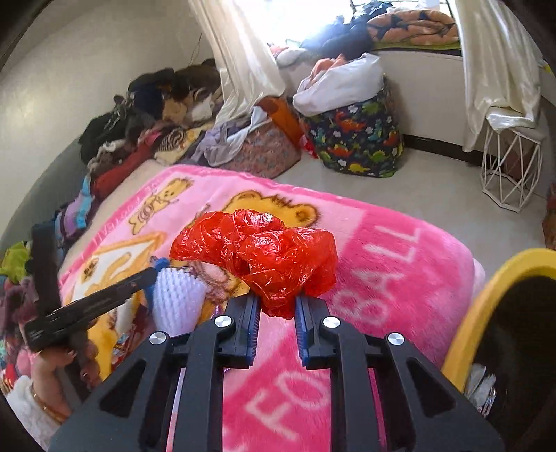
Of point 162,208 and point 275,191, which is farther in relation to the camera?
point 162,208

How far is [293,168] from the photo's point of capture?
4.475 feet

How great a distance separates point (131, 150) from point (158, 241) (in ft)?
4.517

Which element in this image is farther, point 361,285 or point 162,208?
point 162,208

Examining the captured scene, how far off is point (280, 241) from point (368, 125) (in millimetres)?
934

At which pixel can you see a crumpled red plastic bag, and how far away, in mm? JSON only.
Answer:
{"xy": [261, 250], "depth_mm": 109}

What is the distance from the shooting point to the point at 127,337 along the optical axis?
0.606 feet

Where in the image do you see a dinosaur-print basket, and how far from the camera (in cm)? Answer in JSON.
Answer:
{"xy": [358, 138], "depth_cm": 88.4}

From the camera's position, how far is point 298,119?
4.856ft

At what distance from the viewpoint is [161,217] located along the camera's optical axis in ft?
1.366

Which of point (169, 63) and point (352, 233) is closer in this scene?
point (352, 233)

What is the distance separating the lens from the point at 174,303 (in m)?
0.178

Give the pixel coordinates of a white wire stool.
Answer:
(511,167)

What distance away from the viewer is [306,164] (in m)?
1.359

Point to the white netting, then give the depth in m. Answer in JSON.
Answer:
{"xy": [177, 298], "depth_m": 0.182}

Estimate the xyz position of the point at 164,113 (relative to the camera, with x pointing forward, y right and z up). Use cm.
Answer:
(122.5, -81.2, 82.5)

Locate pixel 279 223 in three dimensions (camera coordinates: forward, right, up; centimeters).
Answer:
(13.5, 0.1, 0.3)

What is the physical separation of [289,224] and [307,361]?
0.203m

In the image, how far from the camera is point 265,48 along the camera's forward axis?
109.6cm

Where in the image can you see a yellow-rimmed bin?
(487,296)

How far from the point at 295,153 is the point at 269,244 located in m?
1.408

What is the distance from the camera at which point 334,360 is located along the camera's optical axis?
63 millimetres
